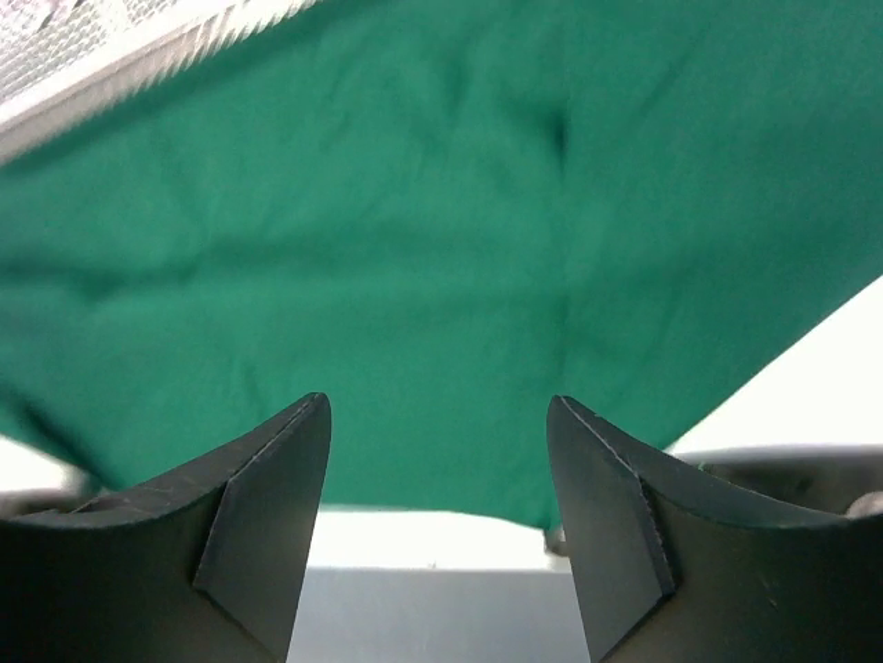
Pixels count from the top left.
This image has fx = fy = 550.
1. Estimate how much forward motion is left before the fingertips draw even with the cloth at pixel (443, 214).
15.0 cm
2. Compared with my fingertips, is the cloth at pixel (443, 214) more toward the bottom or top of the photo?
top
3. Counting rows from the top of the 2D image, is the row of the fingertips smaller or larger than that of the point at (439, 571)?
smaller
